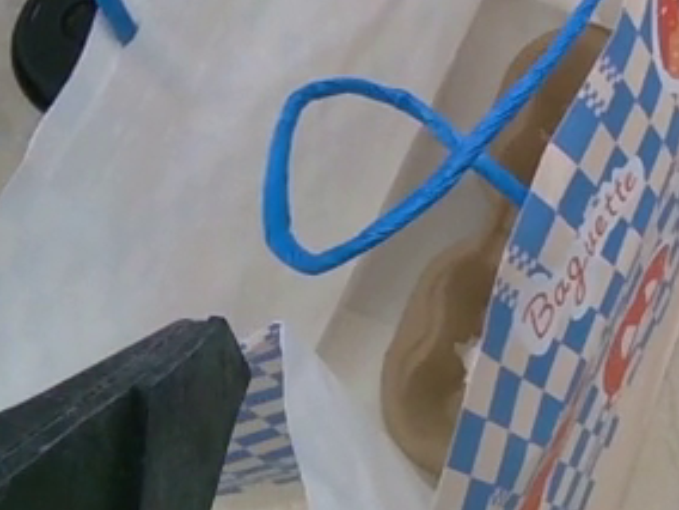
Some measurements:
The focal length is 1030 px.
Prompt: Given 57 centimeters, is the upright blue-checked paper bag at (x=615, y=223) nearer the camera than that? True or false?
Response: true

Prompt: Compare the depth of the surface at (x=144, y=458) and the surface at (x=553, y=487); which is closer to the camera? Tell me briefly.
Response: Looks like the surface at (x=144, y=458).

Prompt: camera to the surface at (x=127, y=89) longer than camera to the surface at (x=190, y=310)? True or false?
Response: false

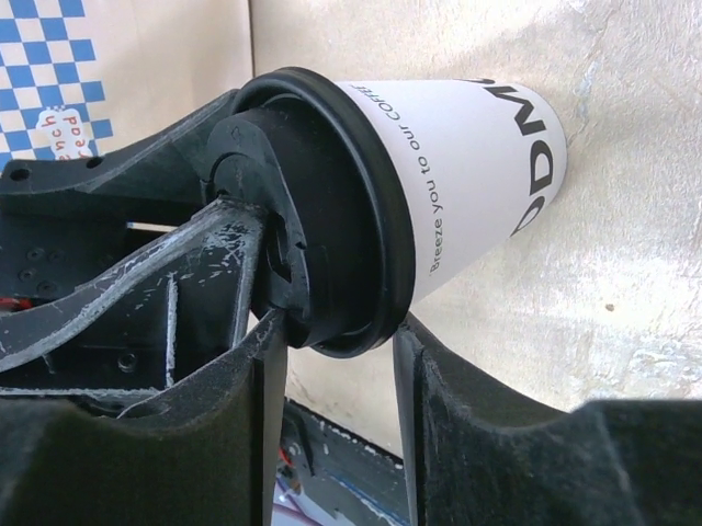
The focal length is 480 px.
Prompt: Given 7 centimeters, is the takeout coffee at (x=465, y=164) nearer the camera than that? True or false?
Response: false

Prompt: Compare the depth of the surface at (x=687, y=194) and the surface at (x=145, y=191); which is closer to the camera? Tell me briefly.
Response: Looks like the surface at (x=687, y=194).

Prompt: camera to the surface at (x=567, y=81) longer than camera to the surface at (x=270, y=369)? True or false?
Response: true

